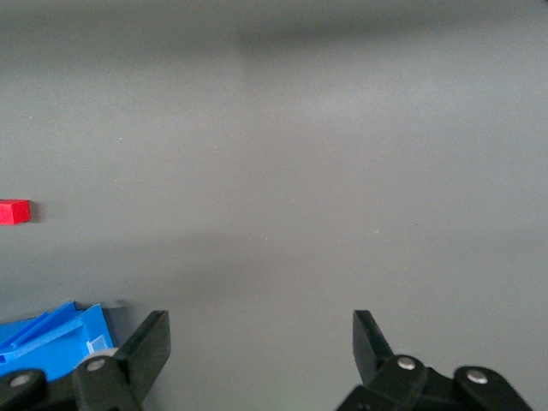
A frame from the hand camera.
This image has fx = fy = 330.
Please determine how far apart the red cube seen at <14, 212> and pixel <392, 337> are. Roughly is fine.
about 70 cm
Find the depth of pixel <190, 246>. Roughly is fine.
about 58 cm
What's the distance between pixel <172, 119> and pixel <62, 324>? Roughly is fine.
about 39 cm
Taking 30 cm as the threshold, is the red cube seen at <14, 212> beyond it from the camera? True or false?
true
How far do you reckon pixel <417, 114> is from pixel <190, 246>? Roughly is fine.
about 44 cm
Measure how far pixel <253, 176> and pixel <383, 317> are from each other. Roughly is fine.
about 35 cm
